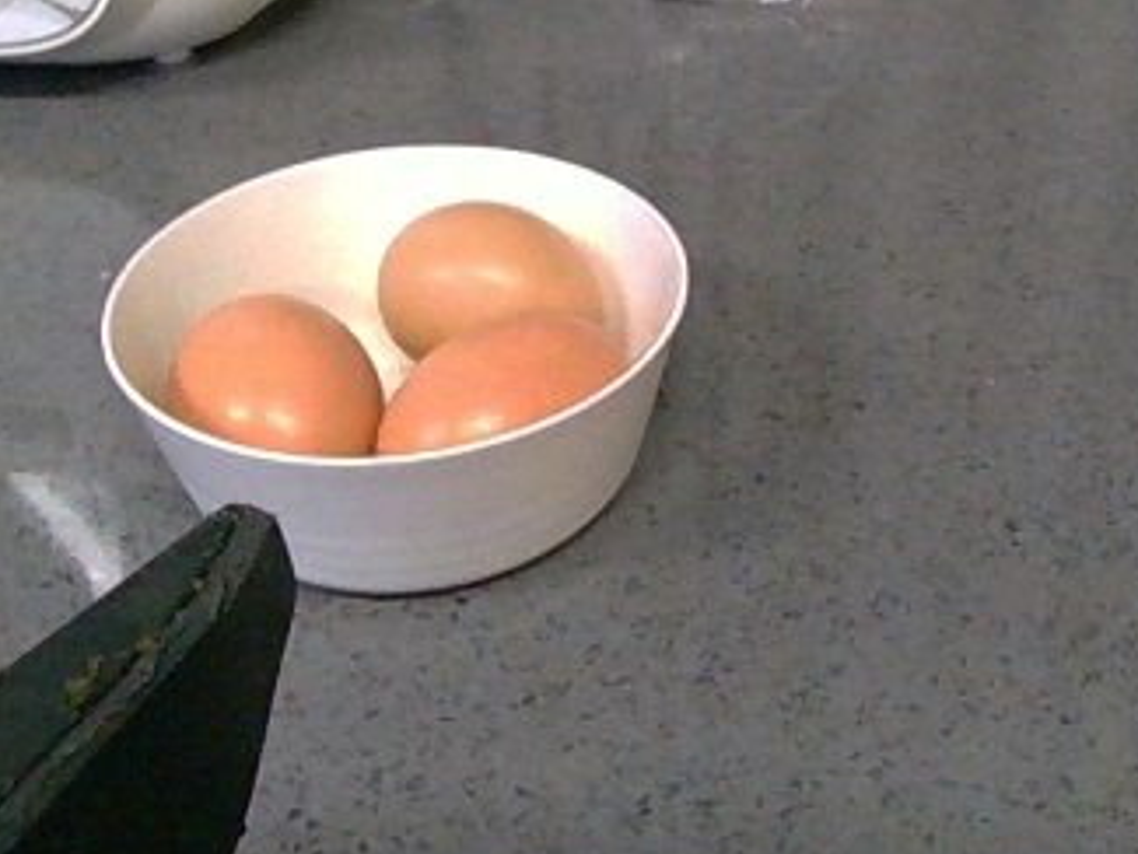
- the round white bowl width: 4.2 inches
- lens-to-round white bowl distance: 10.1 inches
